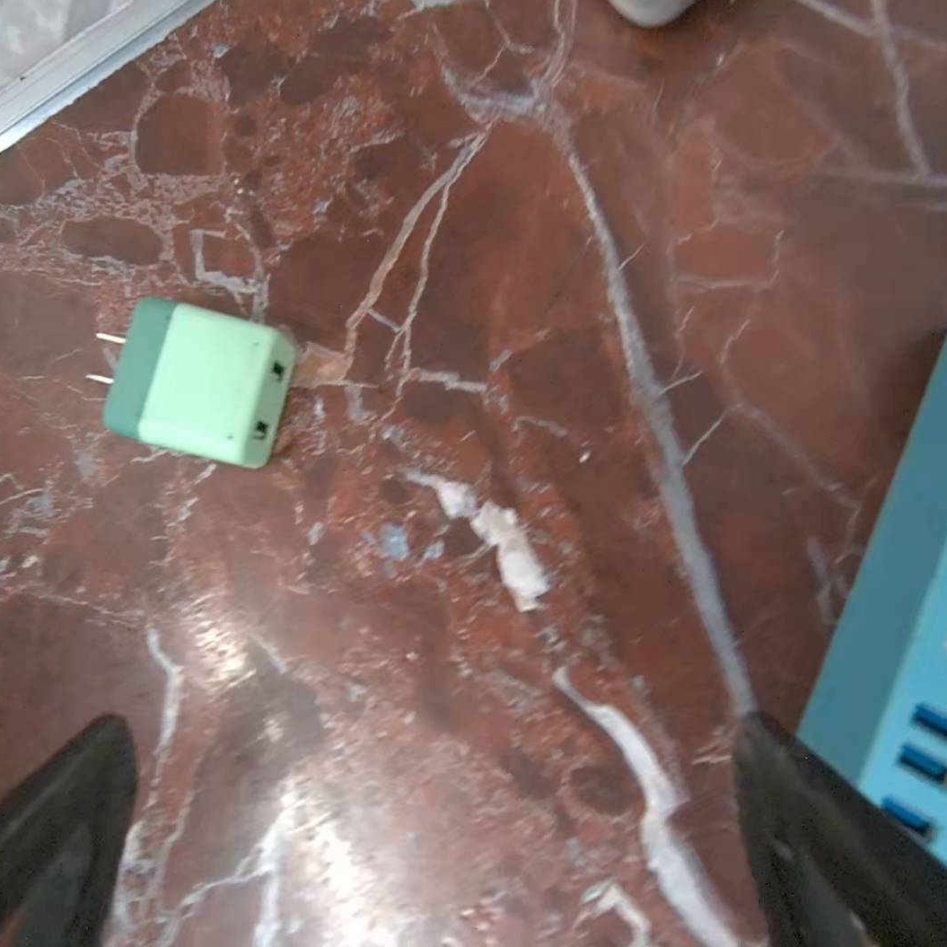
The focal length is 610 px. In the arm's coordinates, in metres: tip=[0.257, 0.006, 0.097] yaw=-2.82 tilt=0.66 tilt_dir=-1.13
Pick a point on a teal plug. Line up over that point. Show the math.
Teal plug: at (198, 380)
Spot straight below the gripper: (455, 644)
Offset right in the image ≈ -0.074 m
Offset up in the image ≈ 0.074 m
Image right, in the arm's axes = (cos(yaw), sin(yaw)) = (cos(-2.82), sin(-2.82)) = (-0.949, -0.316)
Image up, in the arm's axes = (-sin(yaw), cos(yaw)) = (0.316, -0.949)
Move = offset right × image right + offset up × image up = -0.074 × (-0.949, -0.316) + 0.074 × (0.316, -0.949) = (0.094, -0.047) m
Target = tip + move = (0.257, 0.006) + (0.094, -0.047) = (0.351, -0.041) m
Length of the move = √(0.094² + (-0.047)²) = 0.105 m
Lined up before the move (within 0.02 m)? 0.105 ≥ 0.02, so no
